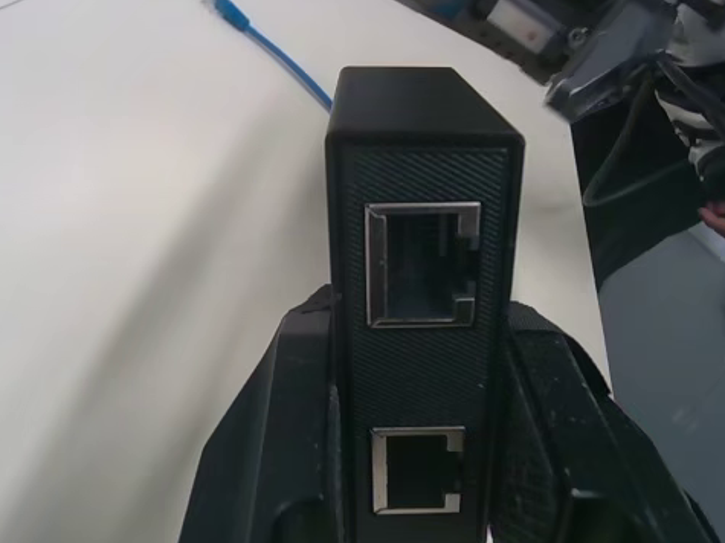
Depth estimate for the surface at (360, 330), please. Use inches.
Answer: Somewhere near 2.9 inches.
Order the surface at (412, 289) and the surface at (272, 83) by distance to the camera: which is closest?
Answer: The surface at (412, 289) is nearer the lens.
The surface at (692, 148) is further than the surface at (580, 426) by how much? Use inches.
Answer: Just about 10.4 inches.
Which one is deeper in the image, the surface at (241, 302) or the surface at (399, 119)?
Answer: Probably the surface at (241, 302).
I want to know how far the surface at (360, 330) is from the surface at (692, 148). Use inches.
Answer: I'd say 12.7 inches.
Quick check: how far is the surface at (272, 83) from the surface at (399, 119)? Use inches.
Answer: Estimated: 13.5 inches.
